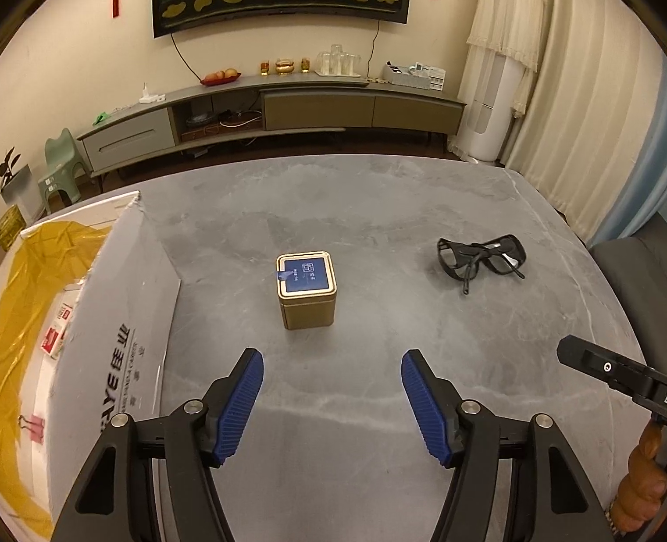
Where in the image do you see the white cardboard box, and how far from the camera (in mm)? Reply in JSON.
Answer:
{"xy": [113, 319], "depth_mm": 131}

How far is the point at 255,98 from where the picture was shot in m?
1.324

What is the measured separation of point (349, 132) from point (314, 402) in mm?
1672

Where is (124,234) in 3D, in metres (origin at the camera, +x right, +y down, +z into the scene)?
(-0.154, -0.029, 0.154)

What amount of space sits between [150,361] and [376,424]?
188 millimetres

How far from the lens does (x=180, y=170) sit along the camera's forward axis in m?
1.288

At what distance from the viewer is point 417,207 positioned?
1.241 ft

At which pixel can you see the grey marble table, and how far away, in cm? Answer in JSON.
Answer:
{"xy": [376, 205], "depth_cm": 37.0}

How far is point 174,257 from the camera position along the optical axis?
0.947 feet

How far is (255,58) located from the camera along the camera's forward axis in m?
1.149

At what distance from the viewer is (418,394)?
89mm

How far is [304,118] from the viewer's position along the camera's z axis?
121.2 cm

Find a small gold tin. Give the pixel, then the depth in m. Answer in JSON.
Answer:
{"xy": [307, 291], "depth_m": 0.209}

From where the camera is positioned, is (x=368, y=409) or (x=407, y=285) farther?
(x=407, y=285)

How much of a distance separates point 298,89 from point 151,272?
1280mm

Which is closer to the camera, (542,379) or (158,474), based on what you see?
(158,474)

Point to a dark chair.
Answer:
[635,267]

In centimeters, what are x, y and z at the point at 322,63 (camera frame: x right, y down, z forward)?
(-6.1, -115.7, 116.9)

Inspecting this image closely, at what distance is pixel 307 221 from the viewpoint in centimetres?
33.9

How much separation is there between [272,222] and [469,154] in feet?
5.397

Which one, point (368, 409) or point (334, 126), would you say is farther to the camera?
point (334, 126)

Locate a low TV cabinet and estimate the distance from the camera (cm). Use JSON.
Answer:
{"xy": [271, 113], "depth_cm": 115.7}
